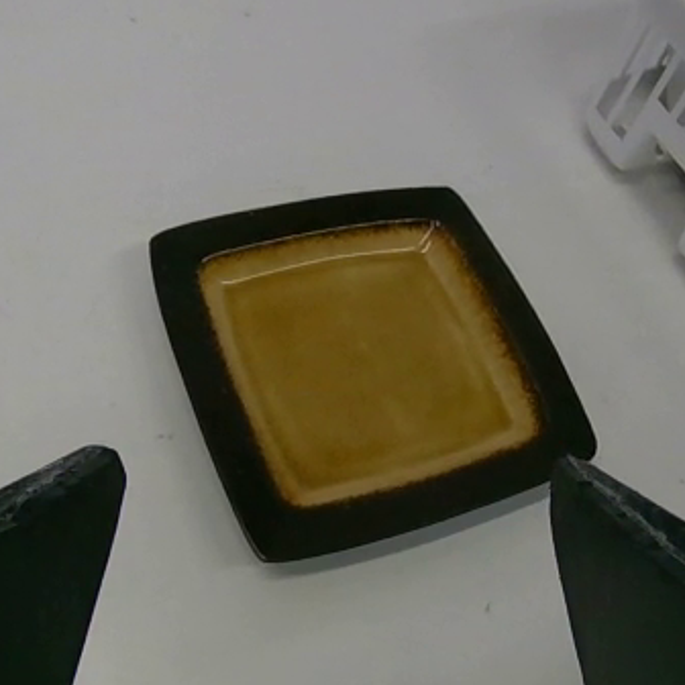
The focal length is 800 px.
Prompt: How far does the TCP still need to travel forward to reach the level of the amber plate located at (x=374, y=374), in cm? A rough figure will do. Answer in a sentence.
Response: Counting only the direction the gripper points, the amber plate located at (x=374, y=374) is ahead of the jaw tips by 19 cm.

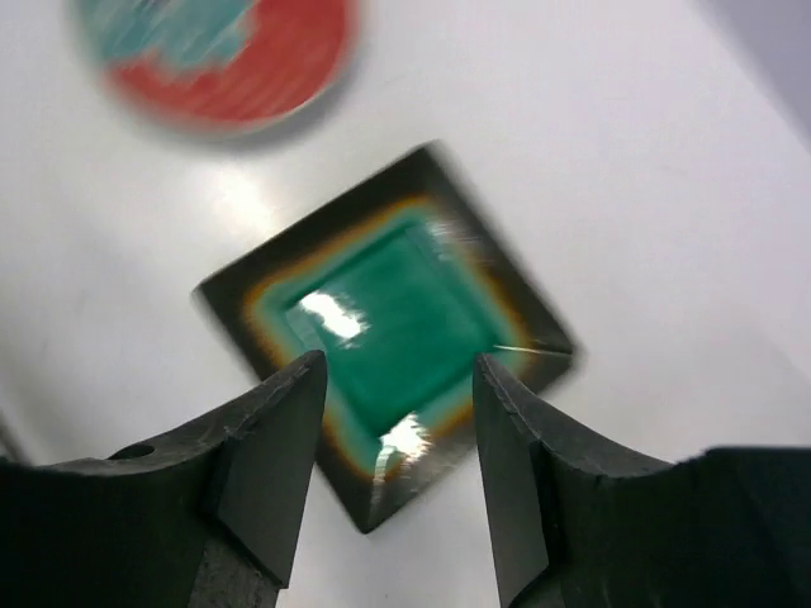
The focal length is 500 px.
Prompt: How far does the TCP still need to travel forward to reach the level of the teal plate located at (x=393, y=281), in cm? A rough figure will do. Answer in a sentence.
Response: Counting only the direction the gripper points, the teal plate located at (x=393, y=281) is ahead of the jaw tips by 17 cm.

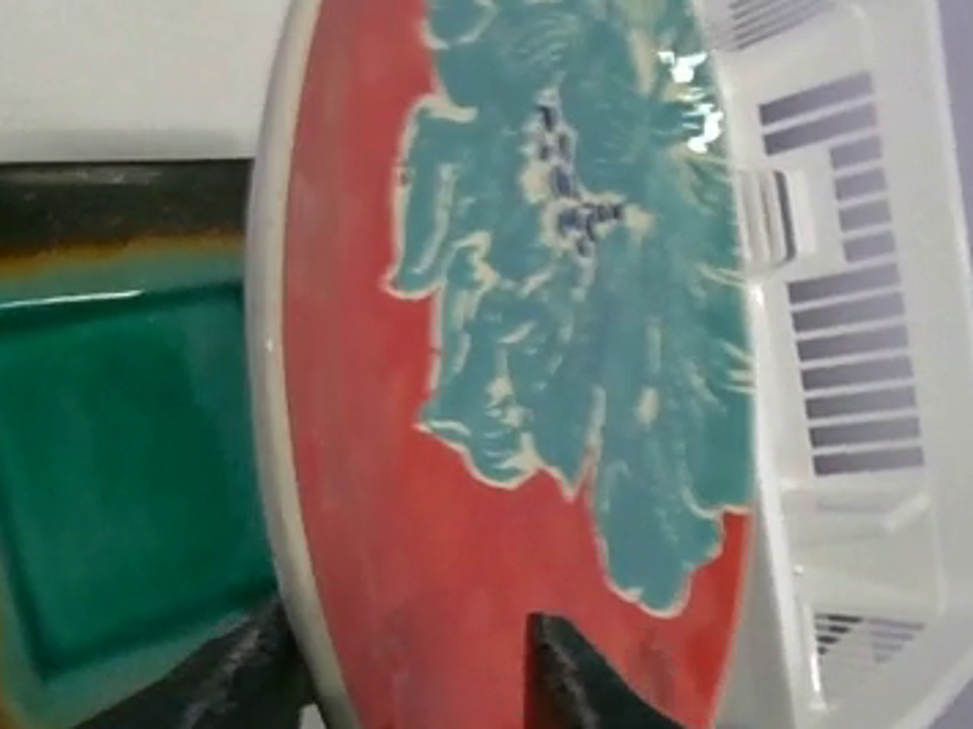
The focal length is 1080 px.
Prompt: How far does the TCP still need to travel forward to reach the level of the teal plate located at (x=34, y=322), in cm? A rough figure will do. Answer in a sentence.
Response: Counting only the direction the gripper points, the teal plate located at (x=34, y=322) is ahead of the jaw tips by 19 cm.

